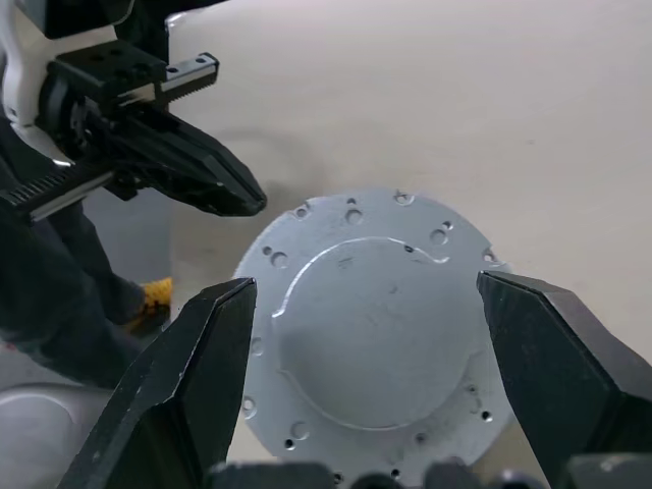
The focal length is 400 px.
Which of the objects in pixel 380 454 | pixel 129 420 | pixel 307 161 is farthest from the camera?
pixel 307 161

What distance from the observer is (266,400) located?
0.10 metres

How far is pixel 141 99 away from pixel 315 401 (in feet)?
0.49

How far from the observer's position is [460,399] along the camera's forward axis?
100 mm

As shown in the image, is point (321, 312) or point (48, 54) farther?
point (48, 54)

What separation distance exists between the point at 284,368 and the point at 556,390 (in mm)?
61

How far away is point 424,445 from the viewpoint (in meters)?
0.10

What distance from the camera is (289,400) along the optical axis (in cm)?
10.2

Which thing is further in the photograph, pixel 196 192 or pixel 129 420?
pixel 196 192

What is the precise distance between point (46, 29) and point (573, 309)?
0.676ft

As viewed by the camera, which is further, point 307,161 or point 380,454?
point 307,161

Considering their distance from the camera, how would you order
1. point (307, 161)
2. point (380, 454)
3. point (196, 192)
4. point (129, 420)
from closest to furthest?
point (129, 420) → point (380, 454) → point (196, 192) → point (307, 161)

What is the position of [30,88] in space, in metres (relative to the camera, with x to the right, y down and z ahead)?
(-0.124, -0.067, 0.170)

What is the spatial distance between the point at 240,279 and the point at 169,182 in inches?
3.43

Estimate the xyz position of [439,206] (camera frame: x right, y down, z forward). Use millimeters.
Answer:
(33, -11, 113)

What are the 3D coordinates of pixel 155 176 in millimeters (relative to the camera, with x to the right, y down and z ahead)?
(-70, -29, 170)

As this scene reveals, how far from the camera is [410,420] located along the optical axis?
0.10 meters

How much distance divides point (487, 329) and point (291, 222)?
60 millimetres

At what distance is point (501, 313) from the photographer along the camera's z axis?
91 mm

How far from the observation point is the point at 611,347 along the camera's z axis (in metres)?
0.07

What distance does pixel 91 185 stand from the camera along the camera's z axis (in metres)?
0.18

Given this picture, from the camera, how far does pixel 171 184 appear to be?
168 mm

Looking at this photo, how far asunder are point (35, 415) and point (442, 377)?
355mm
